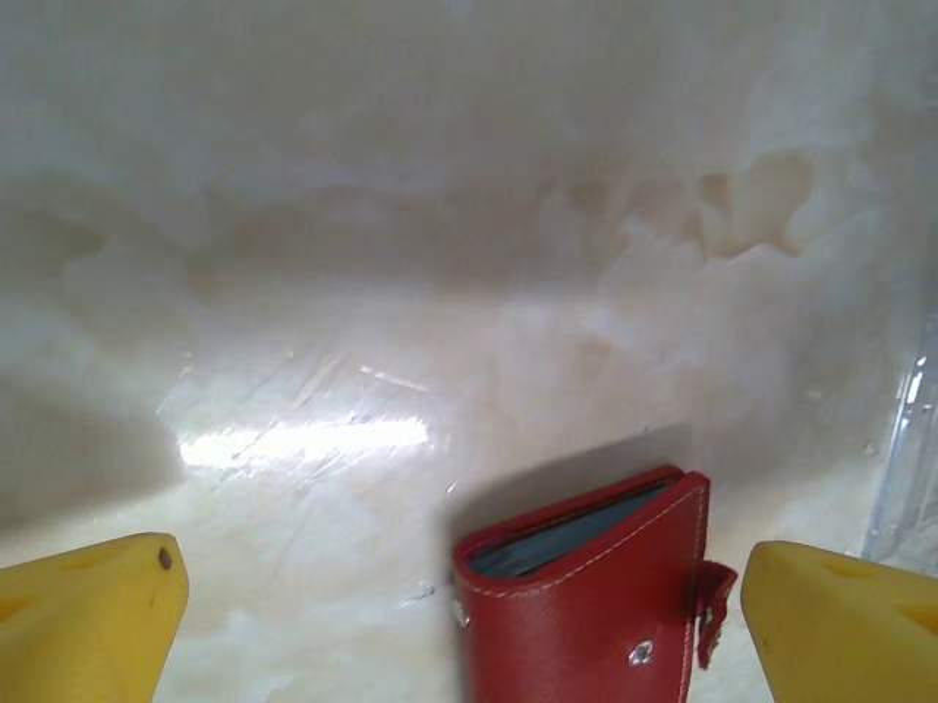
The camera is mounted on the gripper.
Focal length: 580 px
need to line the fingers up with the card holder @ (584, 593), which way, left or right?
right
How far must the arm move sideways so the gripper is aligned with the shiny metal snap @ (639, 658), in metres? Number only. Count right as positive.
0.050
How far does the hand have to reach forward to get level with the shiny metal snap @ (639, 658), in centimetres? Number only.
4.0
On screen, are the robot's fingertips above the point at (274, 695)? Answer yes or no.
yes
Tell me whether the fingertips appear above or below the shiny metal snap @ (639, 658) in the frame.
above
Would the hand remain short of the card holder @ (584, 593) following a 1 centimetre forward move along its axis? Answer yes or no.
yes
